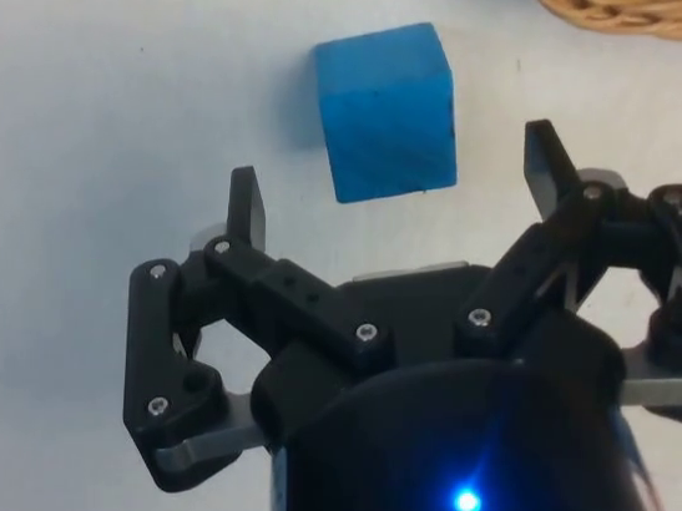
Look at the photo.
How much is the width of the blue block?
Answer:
1.9 inches
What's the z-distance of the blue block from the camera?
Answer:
11.1 inches
